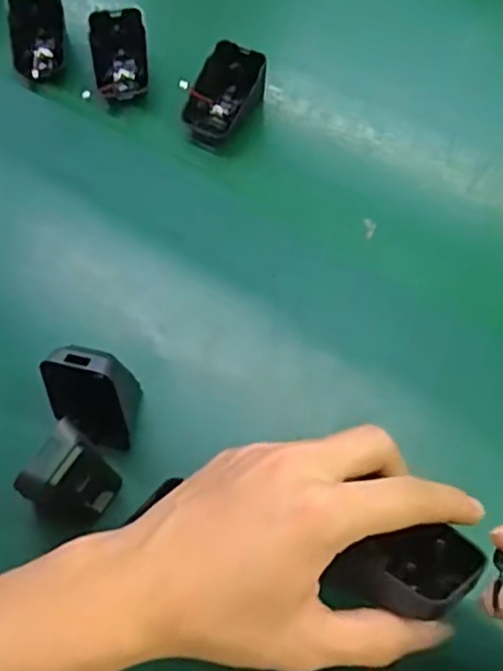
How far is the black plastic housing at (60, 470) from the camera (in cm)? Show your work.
Edge pixels: (38, 451), (104, 513)
True size ≈ 4.6 cm
Apparent size = √((104 - 38)² + (513 - 451)²) = 91 px
Focal length ≈ 670 px
Distance = focal length × true size / apparent size = 670 × 4.6 / 91 = 33.9 cm
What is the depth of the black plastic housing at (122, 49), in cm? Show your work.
Edge pixels: (114, 10), (123, 102)
True size ≈ 7.2 cm
Apparent size = √((123 - 114)² + (102 - 10)²) = 92 px
Distance = focal length × true size / apparent size = 670 × 7.2 / 92 = 52.4 cm
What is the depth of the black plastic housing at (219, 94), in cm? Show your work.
Edge pixels: (252, 50), (200, 143)
True size ≈ 7.9 cm
Apparent size = √((252 - 200)² + (143 - 50)²) = 107 px
Distance = focal length × true size / apparent size = 670 × 7.9 / 107 = 49.5 cm
